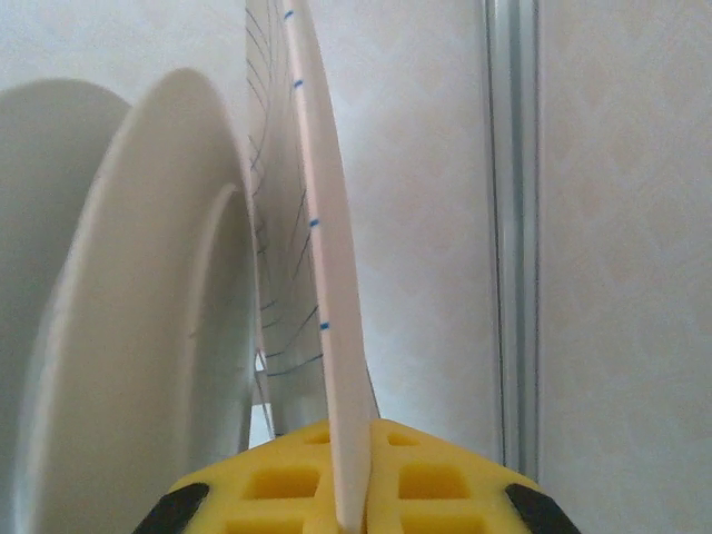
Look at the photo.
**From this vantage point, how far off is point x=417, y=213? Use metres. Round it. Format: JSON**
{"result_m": 0.39}

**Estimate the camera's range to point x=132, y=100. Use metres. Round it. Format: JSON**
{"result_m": 0.31}

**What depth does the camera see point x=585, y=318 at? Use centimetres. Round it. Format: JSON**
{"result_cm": 34}

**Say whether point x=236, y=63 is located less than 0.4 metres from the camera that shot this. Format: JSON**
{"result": true}

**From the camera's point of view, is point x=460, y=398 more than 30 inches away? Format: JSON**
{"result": false}

